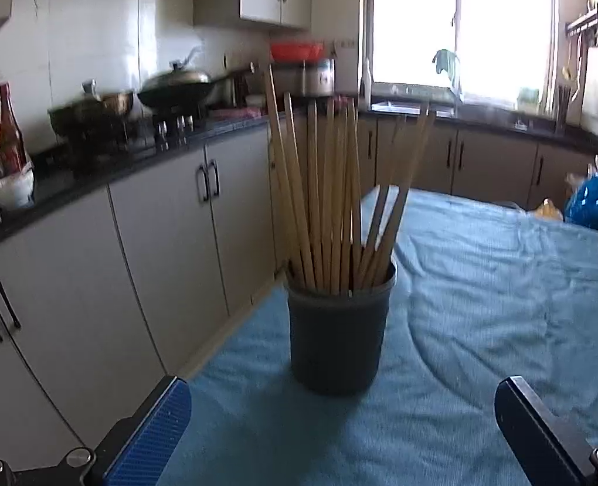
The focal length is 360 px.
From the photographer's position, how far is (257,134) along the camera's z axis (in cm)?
137.4

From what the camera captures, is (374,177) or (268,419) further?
(374,177)

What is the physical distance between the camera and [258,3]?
1.51 meters

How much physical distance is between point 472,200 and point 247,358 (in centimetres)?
149.2

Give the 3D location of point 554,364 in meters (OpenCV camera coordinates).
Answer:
(0.246, 0.115, 0.270)

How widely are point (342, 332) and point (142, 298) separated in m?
0.90

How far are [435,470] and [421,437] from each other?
0.03 metres

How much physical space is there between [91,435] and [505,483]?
1051 mm

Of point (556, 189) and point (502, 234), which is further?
point (556, 189)

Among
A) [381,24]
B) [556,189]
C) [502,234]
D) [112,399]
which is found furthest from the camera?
[381,24]

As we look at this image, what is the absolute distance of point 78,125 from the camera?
894mm

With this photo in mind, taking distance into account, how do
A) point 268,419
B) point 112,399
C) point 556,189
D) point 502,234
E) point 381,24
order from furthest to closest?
point 381,24 → point 556,189 → point 112,399 → point 502,234 → point 268,419

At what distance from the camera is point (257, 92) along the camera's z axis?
74.71 inches

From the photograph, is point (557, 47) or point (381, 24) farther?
point (381, 24)

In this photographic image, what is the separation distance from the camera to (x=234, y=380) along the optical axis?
0.28 metres

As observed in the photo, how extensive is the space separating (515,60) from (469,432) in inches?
85.33

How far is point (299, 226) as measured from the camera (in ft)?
0.87

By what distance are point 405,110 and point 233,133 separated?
2.794ft

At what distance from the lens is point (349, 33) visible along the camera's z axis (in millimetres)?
1939

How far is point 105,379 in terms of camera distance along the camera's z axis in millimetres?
864

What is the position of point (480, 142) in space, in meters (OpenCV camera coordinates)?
(0.775, -0.458, 1.387)

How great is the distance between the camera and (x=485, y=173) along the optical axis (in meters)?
1.43

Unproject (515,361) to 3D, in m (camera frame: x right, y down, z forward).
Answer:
(0.202, 0.110, 0.281)
